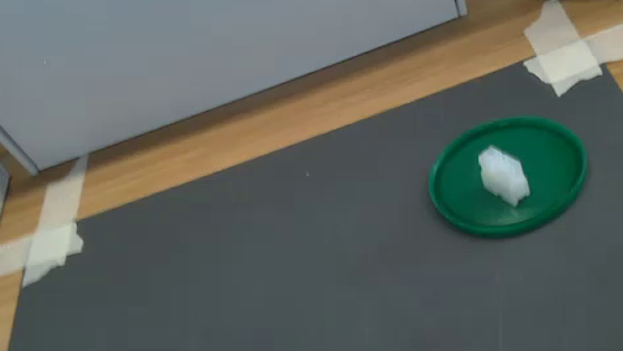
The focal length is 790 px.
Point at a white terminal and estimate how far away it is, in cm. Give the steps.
Location: (502, 175)
Endpoints: (478, 159), (529, 193)
Size in the image = sqrt((529 - 478)**2 + (193 - 159)**2) = 61 px
Real size ~ 3.4 cm
Depth = focal length * real size / size in the image = 790 * 3.4 / 61 = 44.0 cm
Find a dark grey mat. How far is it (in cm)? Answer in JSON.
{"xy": [222, 349], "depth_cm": 43.4}
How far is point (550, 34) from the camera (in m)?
0.521
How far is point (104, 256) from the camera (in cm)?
51.6
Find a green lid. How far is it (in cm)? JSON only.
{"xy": [554, 179], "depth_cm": 43.5}
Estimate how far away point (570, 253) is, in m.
0.403
